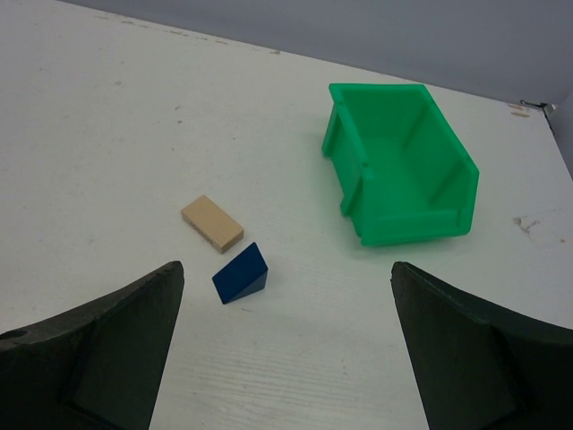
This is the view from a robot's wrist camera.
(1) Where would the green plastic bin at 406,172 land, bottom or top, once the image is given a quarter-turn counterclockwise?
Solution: top
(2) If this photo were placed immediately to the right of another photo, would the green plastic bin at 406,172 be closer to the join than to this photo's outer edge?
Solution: no
